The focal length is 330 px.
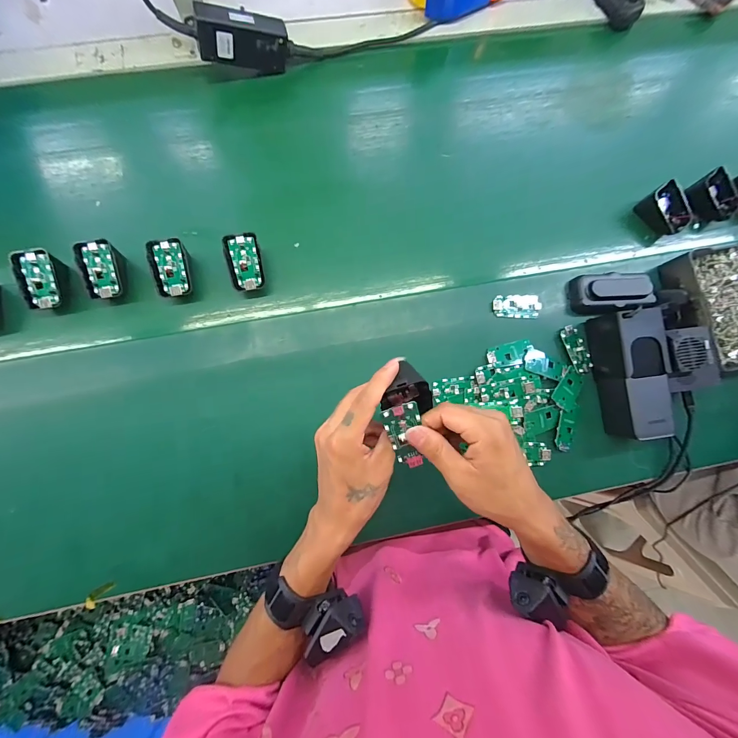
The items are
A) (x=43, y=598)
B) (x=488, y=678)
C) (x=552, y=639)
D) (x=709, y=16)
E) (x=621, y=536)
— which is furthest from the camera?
(x=621, y=536)

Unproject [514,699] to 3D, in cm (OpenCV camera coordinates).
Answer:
(9.2, 20.8, 20.8)

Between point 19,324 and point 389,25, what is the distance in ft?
2.21

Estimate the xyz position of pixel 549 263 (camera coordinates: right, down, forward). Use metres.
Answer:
(0.260, -0.151, 0.474)

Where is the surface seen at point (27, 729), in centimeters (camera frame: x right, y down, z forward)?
(-62.0, 65.3, 59.9)

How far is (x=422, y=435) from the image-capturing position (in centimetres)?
27.5

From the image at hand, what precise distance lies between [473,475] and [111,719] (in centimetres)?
89.7

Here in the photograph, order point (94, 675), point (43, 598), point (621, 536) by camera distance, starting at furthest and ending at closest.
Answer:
point (621, 536)
point (94, 675)
point (43, 598)

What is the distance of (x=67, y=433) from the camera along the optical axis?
0.40 metres

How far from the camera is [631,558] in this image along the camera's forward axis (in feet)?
3.26

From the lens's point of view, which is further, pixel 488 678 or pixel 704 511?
pixel 704 511

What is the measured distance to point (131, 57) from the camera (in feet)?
1.59

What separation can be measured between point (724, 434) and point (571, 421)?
22.6cm

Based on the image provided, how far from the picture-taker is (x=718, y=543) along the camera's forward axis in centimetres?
56.6

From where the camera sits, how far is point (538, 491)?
0.913 feet

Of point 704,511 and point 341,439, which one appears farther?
point 704,511

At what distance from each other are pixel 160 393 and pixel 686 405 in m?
0.68

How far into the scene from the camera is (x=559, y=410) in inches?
16.80

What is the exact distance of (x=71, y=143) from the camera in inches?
18.17

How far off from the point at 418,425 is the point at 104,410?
15.57 inches

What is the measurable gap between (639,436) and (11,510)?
73.8 centimetres

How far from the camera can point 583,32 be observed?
1.841 feet
